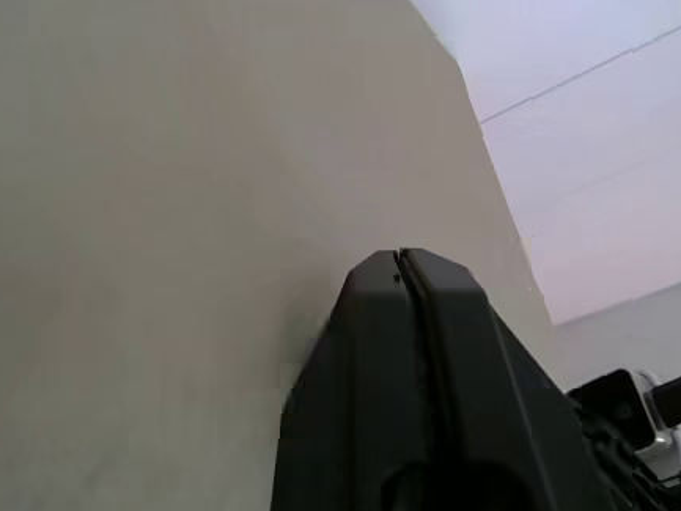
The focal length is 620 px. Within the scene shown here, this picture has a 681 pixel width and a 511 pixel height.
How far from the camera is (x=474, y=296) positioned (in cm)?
7.6

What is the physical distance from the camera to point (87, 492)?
0.141 m

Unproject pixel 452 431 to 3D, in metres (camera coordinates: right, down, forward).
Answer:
(0.011, 0.017, 0.062)

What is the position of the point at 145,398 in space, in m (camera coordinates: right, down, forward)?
(-0.052, 0.038, 0.167)

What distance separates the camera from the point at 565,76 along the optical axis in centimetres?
88.5

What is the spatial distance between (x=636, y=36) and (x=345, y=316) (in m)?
0.918

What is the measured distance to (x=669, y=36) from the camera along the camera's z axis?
83.4 cm

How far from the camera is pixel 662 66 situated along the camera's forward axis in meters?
0.871

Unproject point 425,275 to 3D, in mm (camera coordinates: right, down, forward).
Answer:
(11, 3, 80)

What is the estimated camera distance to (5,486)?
12.5 centimetres

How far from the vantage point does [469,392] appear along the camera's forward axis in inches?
2.52

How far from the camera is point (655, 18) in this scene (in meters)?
0.814

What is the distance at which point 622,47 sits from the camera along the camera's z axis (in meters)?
0.850

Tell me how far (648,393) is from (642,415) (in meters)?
0.017

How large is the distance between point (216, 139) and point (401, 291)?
188mm
